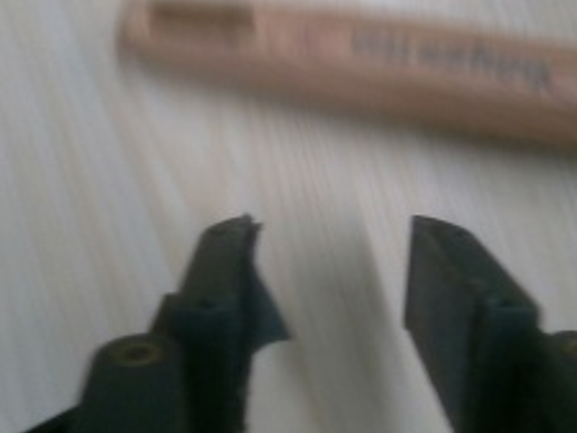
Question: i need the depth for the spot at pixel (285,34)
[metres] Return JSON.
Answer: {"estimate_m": 0.129}

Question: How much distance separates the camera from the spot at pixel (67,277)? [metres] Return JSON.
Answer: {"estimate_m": 0.141}

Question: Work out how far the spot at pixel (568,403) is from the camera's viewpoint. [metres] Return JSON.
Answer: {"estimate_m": 0.062}

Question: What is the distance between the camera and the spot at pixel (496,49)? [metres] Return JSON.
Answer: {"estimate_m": 0.129}

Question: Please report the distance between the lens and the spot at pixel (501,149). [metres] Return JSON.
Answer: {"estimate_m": 0.148}

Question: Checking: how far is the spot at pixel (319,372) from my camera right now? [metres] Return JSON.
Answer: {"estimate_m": 0.141}

